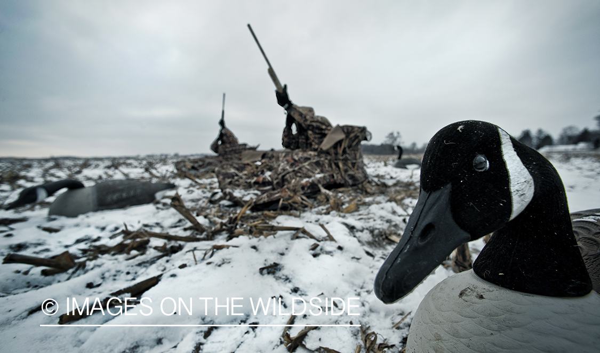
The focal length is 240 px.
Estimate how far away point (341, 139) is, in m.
1.331
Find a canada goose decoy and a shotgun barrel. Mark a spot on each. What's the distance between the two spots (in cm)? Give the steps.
Canada goose decoy: at (92, 195), depth: about 99.5 cm
Shotgun barrel: at (268, 63), depth: about 167.0 cm
Gap in the image plane: about 105.9 cm
Depth gap = 167.0 - 99.5 = 67.5 cm
Distance = sqrt(gap in the image plane^2 + depth gap^2) = sqrt(105.9^2 + 67.5^2) = 125.6 cm
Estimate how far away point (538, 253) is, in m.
0.280
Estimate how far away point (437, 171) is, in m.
0.292
